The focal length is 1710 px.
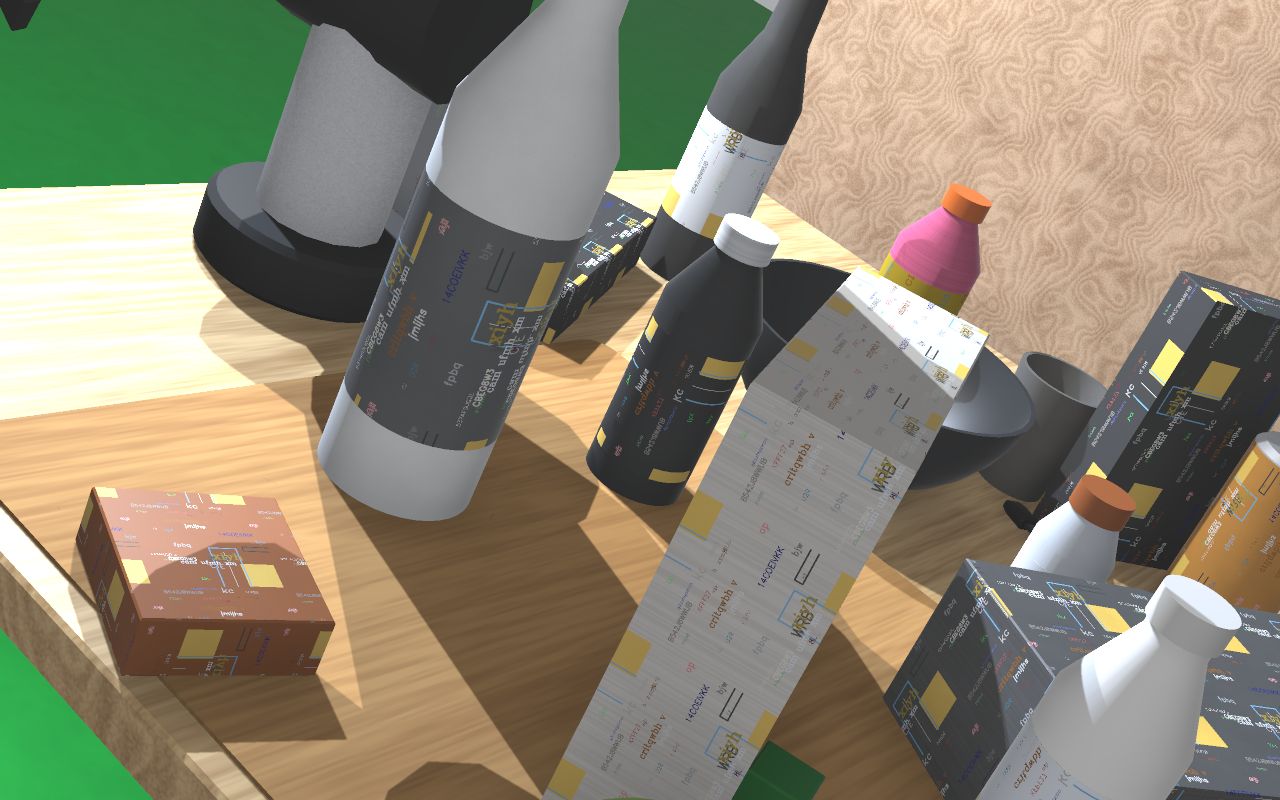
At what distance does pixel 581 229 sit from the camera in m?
0.736

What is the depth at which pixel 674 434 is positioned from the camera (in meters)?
0.863

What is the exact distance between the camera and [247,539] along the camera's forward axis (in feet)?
2.194

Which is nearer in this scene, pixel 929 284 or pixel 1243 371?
pixel 1243 371

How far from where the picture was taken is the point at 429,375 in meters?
0.745

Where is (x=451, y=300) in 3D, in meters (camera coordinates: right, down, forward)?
(-0.080, -0.042, 0.730)

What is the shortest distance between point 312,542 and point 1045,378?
55.7 centimetres

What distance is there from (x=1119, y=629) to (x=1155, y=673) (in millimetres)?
184

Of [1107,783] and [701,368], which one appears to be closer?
[1107,783]

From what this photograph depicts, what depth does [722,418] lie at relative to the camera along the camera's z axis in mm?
1016

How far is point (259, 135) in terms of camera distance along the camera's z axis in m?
3.066

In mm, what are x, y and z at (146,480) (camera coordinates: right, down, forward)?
(-209, 34, 723)

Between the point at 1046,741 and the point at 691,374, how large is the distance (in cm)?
29.4

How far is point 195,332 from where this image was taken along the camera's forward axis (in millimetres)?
850

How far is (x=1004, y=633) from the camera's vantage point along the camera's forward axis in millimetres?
745

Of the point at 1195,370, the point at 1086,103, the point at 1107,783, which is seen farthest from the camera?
the point at 1086,103

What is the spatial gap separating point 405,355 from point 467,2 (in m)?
0.208
